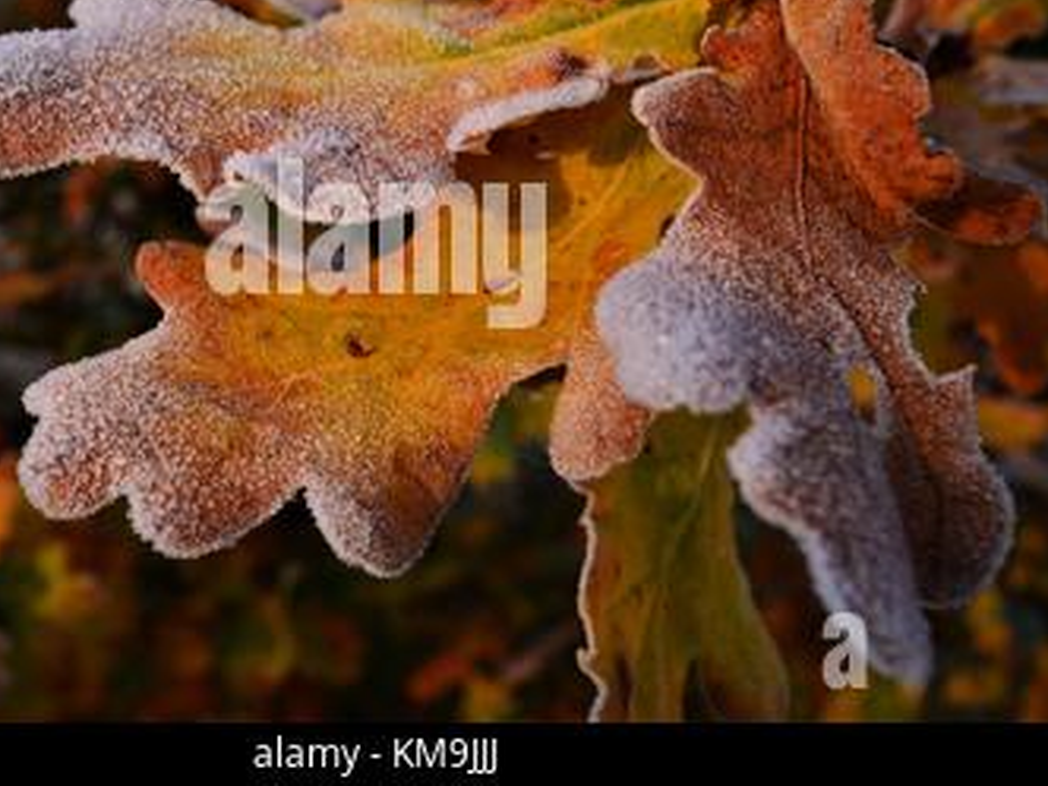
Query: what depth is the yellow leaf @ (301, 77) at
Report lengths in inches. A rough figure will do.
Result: The yellow leaf @ (301, 77) sits about 12 in away.
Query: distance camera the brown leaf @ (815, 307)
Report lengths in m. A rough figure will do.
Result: Approximately 0.28 m.
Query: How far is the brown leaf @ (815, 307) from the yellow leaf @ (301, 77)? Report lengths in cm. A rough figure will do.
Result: The distance is about 6 cm.
